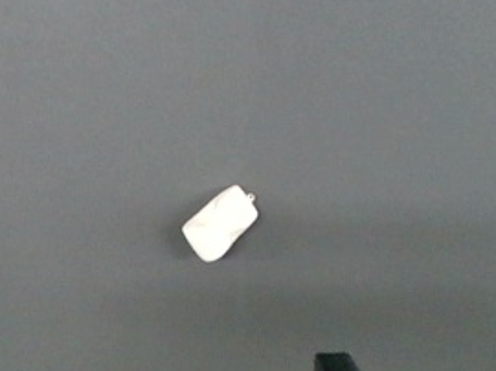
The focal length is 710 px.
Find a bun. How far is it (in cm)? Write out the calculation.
Pixel: (223, 224)
Opposite edges: (193, 249), (253, 195)
Span in pixels = √((253 - 193)² + (249 - 195)²) = 81 px
Actual span ≈ 6.7 cm
Depth = focal length × actual span / span in pixels = 710 × 6.7 / 81 = 58.7 cm
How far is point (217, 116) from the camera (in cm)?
60.1
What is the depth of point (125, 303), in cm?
62.5
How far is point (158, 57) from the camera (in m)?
0.593
